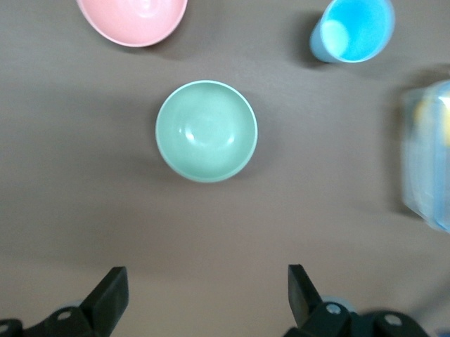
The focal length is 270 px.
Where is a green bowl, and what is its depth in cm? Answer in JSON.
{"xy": [207, 126], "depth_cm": 39.7}
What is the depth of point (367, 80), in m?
0.40
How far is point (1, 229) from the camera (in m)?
0.46
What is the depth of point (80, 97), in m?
0.41
